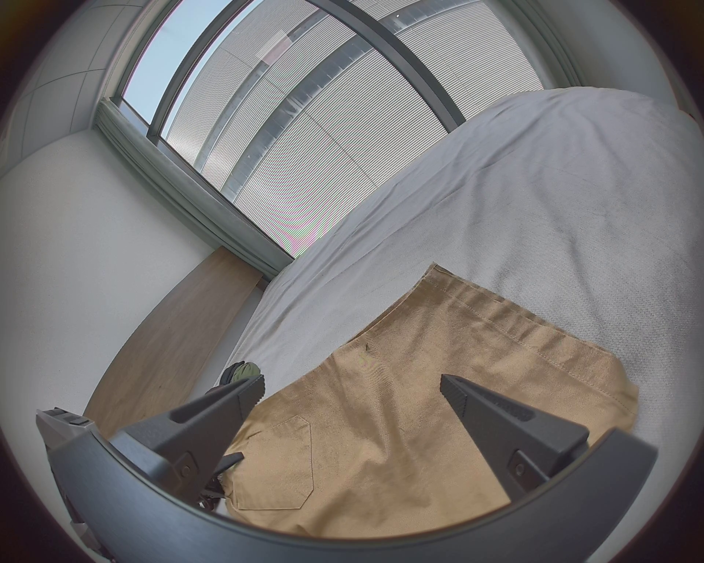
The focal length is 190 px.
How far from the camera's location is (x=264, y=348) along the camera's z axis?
556 millimetres

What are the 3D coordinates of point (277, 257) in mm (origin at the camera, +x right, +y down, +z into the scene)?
(-531, -176, 1304)

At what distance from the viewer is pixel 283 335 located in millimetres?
514

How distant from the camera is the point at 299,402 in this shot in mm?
233

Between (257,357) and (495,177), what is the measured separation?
2.543 feet

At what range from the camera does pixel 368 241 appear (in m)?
0.51

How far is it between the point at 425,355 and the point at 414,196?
451mm

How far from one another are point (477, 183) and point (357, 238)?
372 mm

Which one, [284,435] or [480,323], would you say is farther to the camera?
[284,435]

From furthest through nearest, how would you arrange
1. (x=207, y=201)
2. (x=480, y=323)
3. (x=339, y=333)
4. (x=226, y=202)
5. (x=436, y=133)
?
(x=226, y=202) > (x=207, y=201) > (x=436, y=133) > (x=339, y=333) > (x=480, y=323)

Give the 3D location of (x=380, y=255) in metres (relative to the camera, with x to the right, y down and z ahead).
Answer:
(0.062, -0.056, 0.406)

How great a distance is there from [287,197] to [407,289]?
115.9 cm

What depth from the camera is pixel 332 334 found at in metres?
0.34

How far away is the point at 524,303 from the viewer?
134 mm

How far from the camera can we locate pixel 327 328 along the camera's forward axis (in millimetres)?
365

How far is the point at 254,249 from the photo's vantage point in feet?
4.06

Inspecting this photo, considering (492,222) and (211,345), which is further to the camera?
(211,345)

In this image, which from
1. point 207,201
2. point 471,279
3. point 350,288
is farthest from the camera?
point 207,201

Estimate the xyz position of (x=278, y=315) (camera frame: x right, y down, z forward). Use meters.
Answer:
(-0.268, 0.122, 0.669)

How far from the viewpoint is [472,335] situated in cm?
15.6

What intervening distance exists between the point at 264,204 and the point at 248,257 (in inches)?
15.49

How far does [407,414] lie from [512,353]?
0.353ft

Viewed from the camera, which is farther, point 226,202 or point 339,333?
point 226,202
